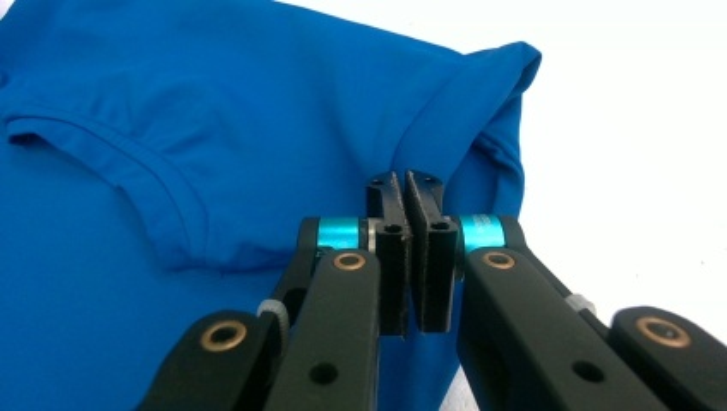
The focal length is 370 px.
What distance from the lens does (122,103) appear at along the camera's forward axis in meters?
0.18

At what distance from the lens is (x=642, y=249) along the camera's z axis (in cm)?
12.2

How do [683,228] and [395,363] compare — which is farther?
[683,228]

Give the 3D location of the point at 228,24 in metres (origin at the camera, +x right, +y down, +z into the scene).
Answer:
(-0.072, -0.098, 0.201)

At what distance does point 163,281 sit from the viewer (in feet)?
0.41

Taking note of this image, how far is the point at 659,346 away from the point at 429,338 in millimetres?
53

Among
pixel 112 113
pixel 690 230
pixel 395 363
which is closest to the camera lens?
pixel 395 363

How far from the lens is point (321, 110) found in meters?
0.17

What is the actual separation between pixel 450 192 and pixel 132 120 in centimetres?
15.2

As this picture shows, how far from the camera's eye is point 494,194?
5.07 inches

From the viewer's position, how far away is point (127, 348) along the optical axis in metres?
0.11

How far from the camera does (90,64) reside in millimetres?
201

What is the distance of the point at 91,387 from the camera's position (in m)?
0.10

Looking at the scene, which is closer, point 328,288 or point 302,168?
point 328,288

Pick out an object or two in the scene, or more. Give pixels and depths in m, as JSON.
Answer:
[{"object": "shirt", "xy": [213, 110], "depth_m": 0.171}]

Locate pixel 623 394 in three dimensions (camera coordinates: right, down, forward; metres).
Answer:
(0.031, 0.023, 0.044)

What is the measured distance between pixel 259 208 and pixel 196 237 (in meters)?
0.02

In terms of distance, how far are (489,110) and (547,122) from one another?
0.04 m
